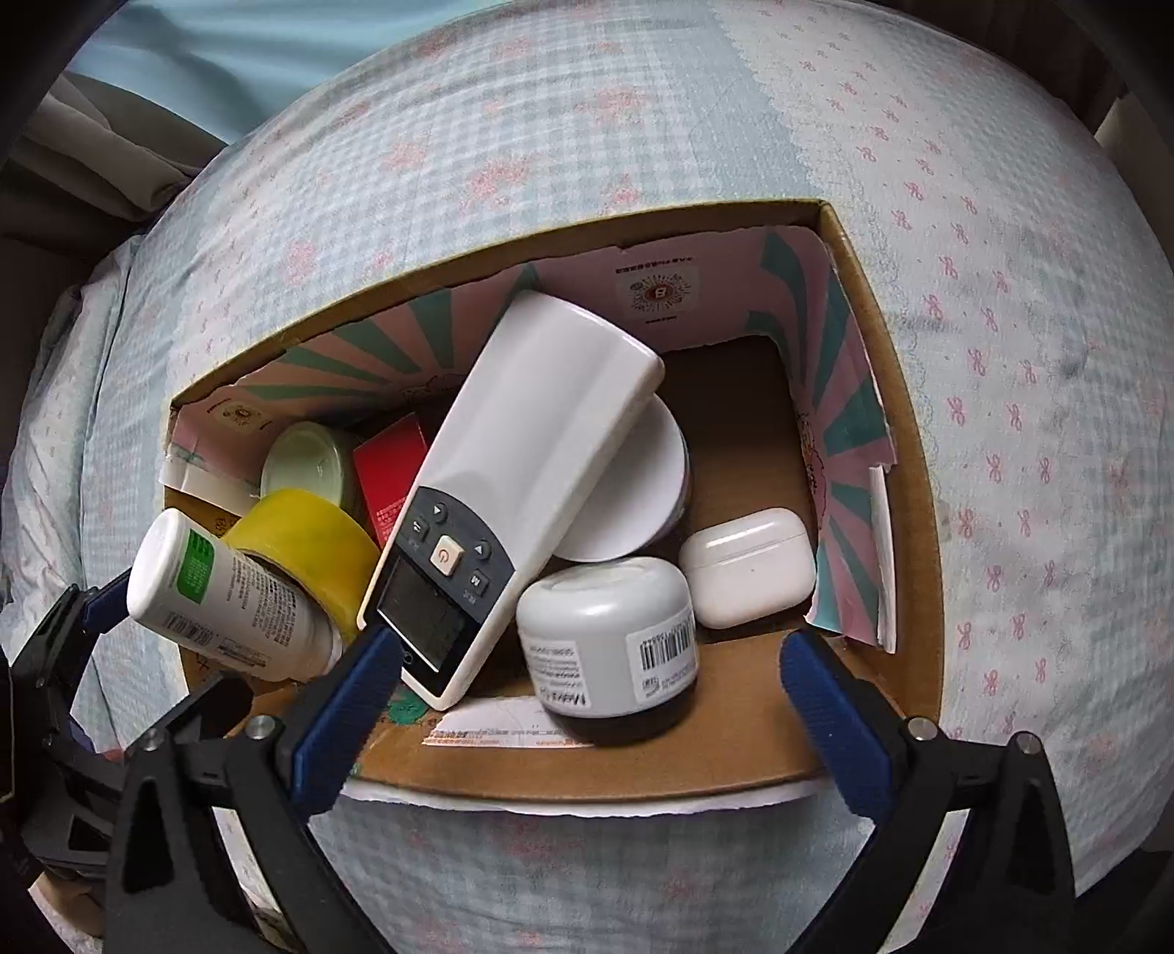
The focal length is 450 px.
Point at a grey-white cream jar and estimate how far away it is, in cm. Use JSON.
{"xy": [613, 639], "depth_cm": 12.4}
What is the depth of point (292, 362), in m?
0.16
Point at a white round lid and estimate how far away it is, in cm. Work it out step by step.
Location: (632, 492)
Endpoints: (600, 561), (681, 432)
Span in pixels = sqrt((681 - 600)**2 + (561 - 432)**2) = 152 px
Actual span ~ 5.2 cm
Distance from the camera = focal length * actual span / span in pixels = 450 * 5.2 / 152 = 15.4 cm
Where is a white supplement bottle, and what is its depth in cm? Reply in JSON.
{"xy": [221, 599], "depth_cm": 12.8}
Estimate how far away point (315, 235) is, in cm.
27.0
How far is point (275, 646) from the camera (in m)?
0.15
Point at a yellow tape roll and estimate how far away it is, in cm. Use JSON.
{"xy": [309, 544], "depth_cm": 16.6}
